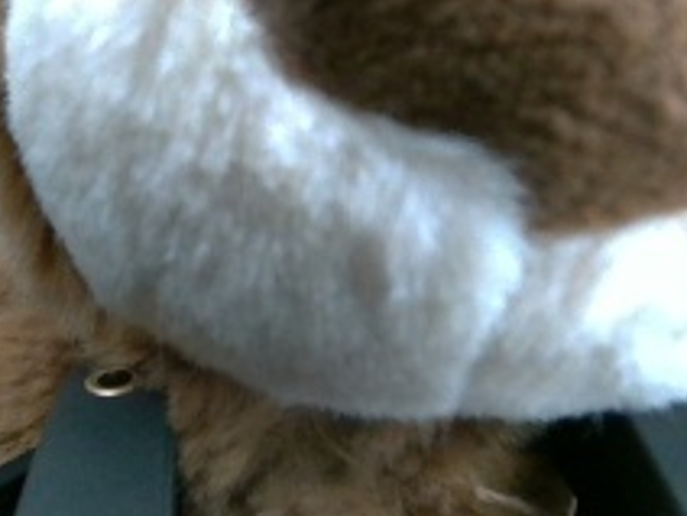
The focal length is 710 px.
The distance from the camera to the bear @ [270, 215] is 5.6 cm.
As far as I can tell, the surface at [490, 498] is 7.5 cm from the camera.
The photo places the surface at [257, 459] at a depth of 7.2 cm.
